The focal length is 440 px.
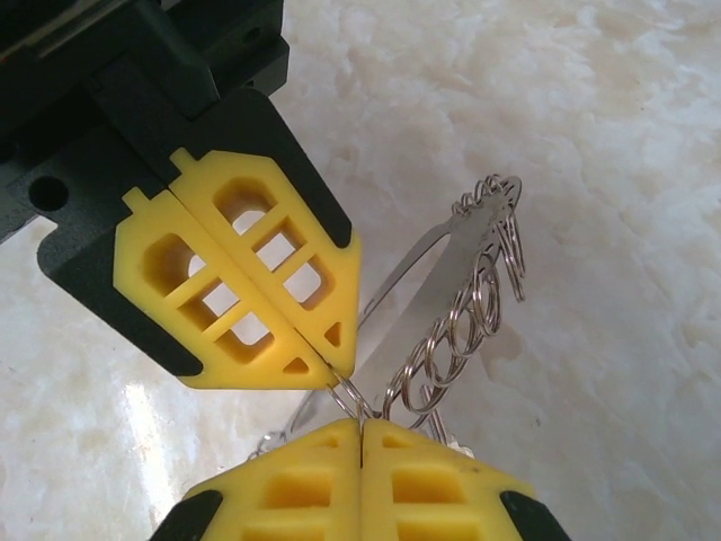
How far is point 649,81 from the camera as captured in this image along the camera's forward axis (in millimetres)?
314

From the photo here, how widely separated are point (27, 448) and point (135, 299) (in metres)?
0.207

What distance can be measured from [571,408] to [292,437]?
144mm

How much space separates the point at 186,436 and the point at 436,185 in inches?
8.11

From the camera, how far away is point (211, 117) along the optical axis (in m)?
0.085

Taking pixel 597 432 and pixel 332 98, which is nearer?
pixel 597 432

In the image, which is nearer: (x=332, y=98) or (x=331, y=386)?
(x=331, y=386)

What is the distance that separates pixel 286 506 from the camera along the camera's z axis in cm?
7.3

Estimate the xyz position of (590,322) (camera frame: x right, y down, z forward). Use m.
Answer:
(0.128, 0.026, 0.244)

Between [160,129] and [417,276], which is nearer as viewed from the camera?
[160,129]

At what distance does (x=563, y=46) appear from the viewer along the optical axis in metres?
0.332

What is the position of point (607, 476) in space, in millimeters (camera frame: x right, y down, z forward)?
(120, 97, 213)

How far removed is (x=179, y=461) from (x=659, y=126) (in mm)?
361

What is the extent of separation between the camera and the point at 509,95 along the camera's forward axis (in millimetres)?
314

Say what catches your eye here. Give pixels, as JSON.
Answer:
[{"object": "keyring", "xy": [451, 242]}]

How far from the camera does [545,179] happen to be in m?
0.284

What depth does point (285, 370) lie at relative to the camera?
4.23 inches

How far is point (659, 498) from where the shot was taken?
0.208m
